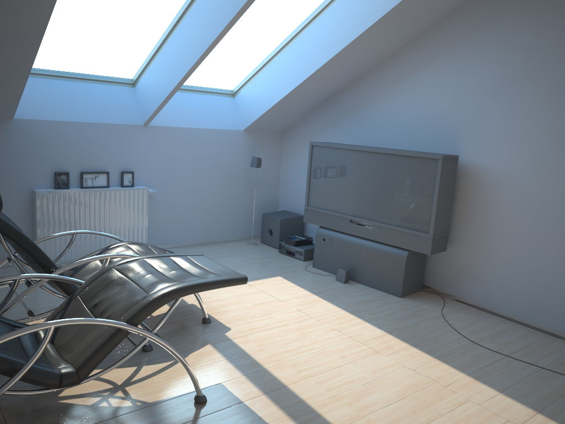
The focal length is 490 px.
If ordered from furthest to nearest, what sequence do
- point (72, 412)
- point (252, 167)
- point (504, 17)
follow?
point (252, 167), point (504, 17), point (72, 412)

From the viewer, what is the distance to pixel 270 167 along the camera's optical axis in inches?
271

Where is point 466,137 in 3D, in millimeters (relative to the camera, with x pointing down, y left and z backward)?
(-724, -1782, -4738)

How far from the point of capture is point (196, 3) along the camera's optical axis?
4.52 metres

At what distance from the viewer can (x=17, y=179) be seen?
16.2 feet

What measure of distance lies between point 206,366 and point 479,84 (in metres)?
3.51

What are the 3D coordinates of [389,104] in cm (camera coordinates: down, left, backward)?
(-119, -119, -543)

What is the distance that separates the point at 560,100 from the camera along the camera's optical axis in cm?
406

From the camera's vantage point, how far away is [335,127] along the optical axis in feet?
20.0

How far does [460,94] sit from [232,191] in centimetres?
313

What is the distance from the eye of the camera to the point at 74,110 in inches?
205

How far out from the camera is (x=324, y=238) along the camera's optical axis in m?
5.59

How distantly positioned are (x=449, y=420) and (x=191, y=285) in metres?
1.70

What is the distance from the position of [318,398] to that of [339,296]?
6.17 ft

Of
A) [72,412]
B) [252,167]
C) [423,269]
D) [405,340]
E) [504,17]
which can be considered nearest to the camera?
[72,412]

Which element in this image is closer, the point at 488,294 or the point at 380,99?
the point at 488,294

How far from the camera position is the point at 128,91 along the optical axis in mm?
5682

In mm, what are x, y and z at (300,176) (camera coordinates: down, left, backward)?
(-486, -253, -6685)

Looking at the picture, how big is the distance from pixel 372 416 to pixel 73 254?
12.4ft

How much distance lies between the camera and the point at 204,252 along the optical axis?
19.9ft

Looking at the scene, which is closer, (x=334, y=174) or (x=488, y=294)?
(x=488, y=294)

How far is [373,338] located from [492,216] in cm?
172

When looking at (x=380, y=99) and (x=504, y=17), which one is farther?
(x=380, y=99)
